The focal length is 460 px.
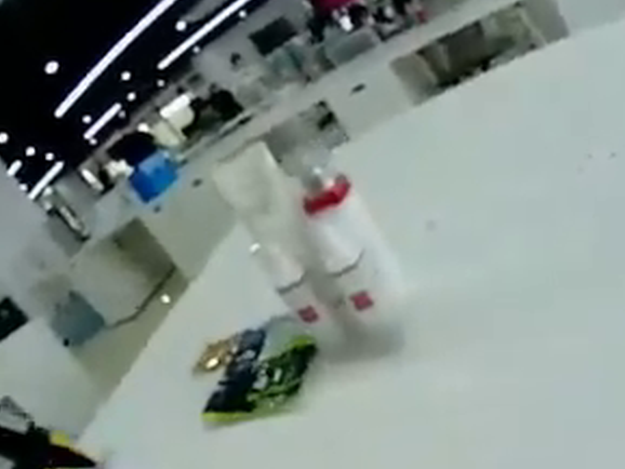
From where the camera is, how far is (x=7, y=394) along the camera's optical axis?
1.524 metres

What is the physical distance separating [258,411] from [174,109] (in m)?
5.357

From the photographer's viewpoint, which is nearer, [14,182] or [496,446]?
[496,446]

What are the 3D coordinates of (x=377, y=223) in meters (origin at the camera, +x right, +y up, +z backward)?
(0.082, 0.015, -0.570)

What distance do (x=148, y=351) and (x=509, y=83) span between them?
78.9 cm

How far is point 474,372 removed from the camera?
27.7 centimetres

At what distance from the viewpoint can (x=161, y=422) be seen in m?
0.436

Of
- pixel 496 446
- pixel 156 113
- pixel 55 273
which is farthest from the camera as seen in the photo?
pixel 156 113

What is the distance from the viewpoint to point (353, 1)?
427.6 cm

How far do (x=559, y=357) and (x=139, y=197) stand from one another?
3210 mm

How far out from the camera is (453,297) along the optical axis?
0.361 m

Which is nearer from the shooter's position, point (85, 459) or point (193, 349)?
point (85, 459)

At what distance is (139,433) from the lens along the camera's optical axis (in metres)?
0.441

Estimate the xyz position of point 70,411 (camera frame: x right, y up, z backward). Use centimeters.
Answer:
(-108.7, -80.1, -173.1)

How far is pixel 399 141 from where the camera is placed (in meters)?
0.826

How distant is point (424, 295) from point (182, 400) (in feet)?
0.922

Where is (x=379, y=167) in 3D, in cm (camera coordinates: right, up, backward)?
(11.7, 11.5, -76.7)

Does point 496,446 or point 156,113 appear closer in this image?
point 496,446

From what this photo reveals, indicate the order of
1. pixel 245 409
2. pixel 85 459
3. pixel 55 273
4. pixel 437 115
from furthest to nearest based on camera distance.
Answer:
pixel 55 273
pixel 437 115
pixel 245 409
pixel 85 459

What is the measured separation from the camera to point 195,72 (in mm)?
5356

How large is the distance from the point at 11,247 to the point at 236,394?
4.463 metres

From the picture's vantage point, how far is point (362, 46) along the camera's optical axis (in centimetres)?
333.0

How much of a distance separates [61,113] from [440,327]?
5434 mm
